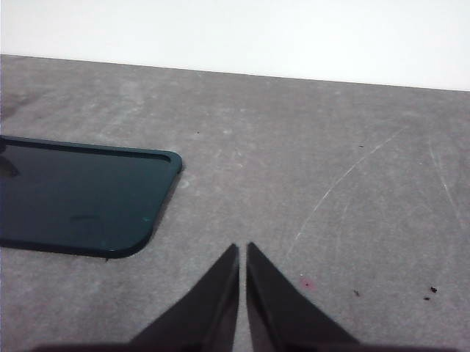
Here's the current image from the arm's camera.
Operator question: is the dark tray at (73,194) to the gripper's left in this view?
Yes
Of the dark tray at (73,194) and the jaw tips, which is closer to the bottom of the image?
The jaw tips
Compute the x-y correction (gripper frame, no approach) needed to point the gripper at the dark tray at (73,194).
Left by 16.5 centimeters / down by 6.4 centimeters
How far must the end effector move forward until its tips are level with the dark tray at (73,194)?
Roughly 19.3 centimeters
